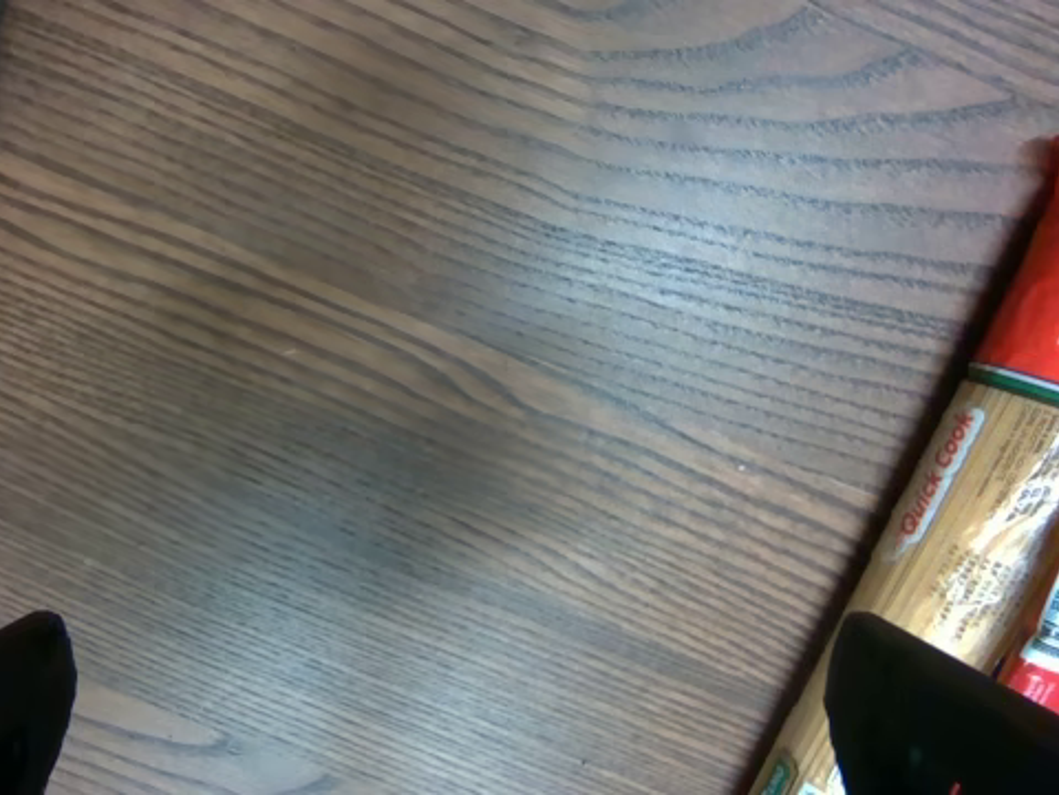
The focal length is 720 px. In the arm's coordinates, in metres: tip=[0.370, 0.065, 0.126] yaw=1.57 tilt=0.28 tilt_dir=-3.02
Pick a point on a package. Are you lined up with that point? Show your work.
Package: pixel (1042, 411)
Going straight down, the gripper lands at: (451, 433)
Offset right in the image ~ 0.164 m
Offset up in the image ~ 0.015 m
Image right, in the arm's axes = (cos(yaw), sin(yaw)) = (cos(1.57), sin(1.57)) = (0.001, 1.000)
Image up, in the arm's axes = (-sin(yaw), cos(yaw)) = (-1.000, 0.001)
Move = offset right * image right + offset up * image up = 0.164 * (0.001, 1.000) + 0.015 * (-1.000, 0.001) = (-0.015, 0.164) m
Goal = tip + move = (0.370, 0.065) + (-0.015, 0.164) = (0.355, 0.229) m
Length of the move = sqrt((-0.015)**2 + 0.164**2) = 0.165 m
Lined up (within 0.02 m)? 0.165 >= 0.02, so no
